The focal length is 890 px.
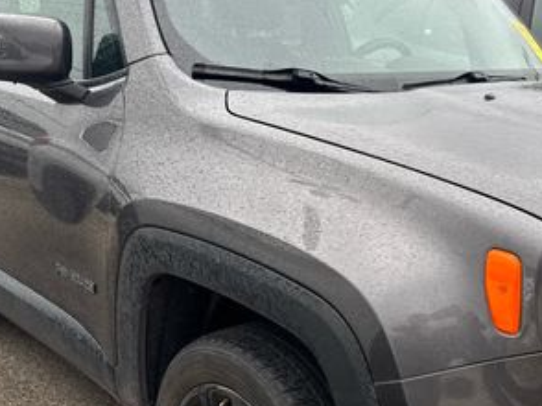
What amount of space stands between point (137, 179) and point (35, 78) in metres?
0.47

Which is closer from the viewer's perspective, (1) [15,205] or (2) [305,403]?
(2) [305,403]

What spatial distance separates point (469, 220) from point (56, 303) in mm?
1644

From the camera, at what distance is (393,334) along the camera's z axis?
1664 millimetres

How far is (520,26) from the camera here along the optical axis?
3.32 m

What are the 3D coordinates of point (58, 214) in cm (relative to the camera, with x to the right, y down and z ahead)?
(-63, 4, 276)

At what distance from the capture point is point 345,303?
1.74m

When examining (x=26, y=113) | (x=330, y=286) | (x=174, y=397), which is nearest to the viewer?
(x=330, y=286)

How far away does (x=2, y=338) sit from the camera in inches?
170

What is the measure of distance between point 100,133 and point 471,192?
3.99 feet

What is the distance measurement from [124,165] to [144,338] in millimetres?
462

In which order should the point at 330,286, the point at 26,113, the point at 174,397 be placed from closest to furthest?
the point at 330,286
the point at 174,397
the point at 26,113

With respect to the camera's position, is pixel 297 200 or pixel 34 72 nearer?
pixel 297 200

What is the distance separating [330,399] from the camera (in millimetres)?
1915

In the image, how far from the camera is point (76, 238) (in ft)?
8.74

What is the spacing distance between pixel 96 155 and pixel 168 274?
0.47 m

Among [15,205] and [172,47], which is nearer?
[172,47]

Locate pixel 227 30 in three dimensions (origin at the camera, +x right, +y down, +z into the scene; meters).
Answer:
(-0.11, -0.47, 2.53)

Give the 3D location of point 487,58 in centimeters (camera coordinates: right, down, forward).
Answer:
(71, -48, 293)

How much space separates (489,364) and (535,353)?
9cm

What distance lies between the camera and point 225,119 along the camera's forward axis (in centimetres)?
222

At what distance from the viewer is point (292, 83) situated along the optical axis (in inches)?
94.5

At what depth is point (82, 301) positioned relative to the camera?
271 centimetres
